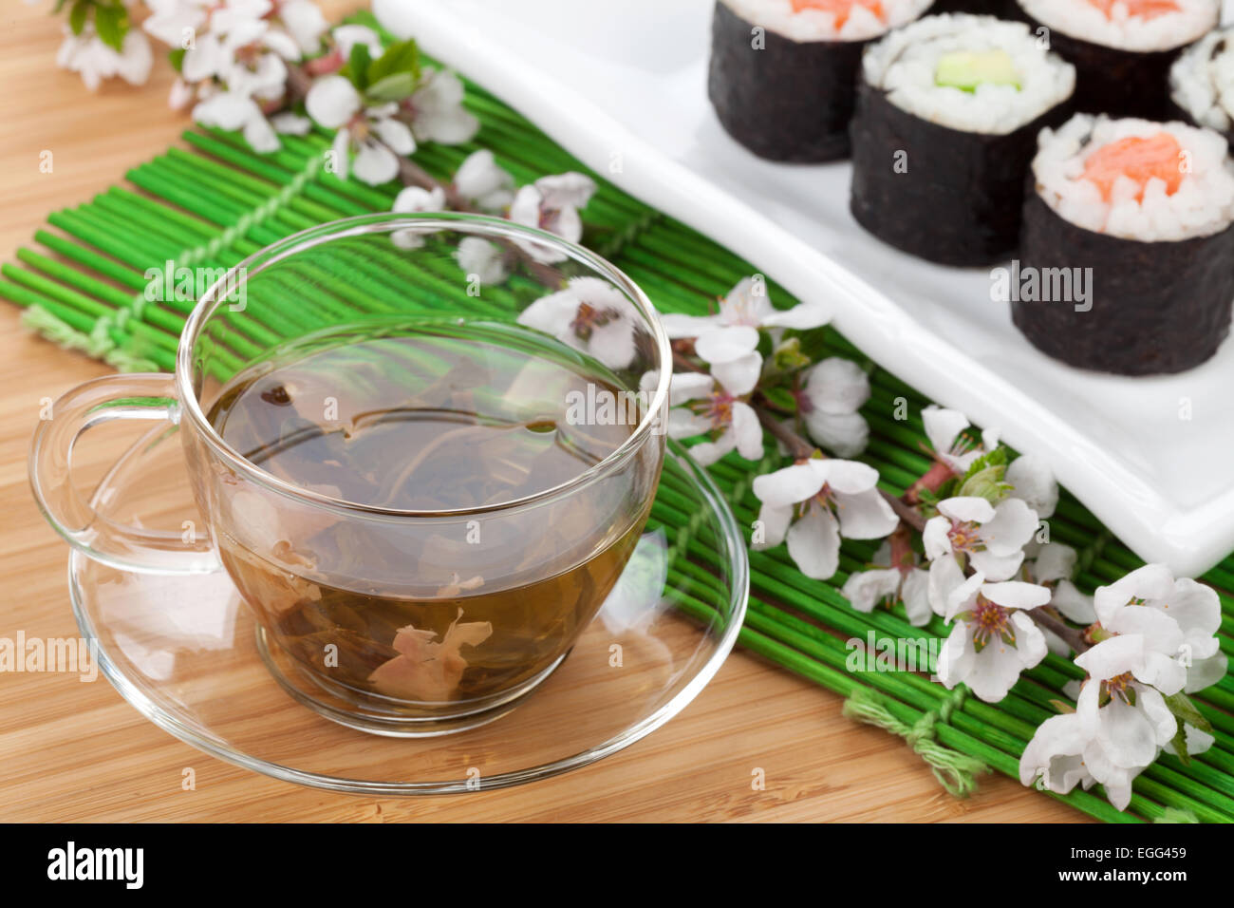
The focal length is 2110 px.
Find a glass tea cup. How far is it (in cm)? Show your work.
Position in the image: (401, 456)
Edge pixels: (41, 505), (658, 422)
Span in the image = √((658 - 41)² + (505 - 422)²) = 623 px
Real span ≈ 12.0 cm
Distance from the camera = focal length × real span / span in the image = 2110 × 12.0 / 623 = 40.6 cm
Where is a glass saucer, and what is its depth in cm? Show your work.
Position in the image: (301, 745)
Edge pixels: (99, 652), (726, 652)
Span in the image = 726 - 99 = 627 px
Real span ≈ 12.2 cm
Distance from the camera = focal length × real span / span in the image = 2110 × 12.2 / 627 = 41.1 cm
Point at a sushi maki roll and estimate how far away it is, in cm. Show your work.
Position in the image: (951, 135)
Edge pixels: (912, 254), (988, 16)
Span in the image = √((988 - 912)² + (254 - 16)²) = 250 px
Real span ≈ 6.2 cm
Distance from the camera = focal length × real span / span in the image = 2110 × 6.2 / 250 = 52.3 cm
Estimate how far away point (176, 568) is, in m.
0.414
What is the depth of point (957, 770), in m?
0.420
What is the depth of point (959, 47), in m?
0.545
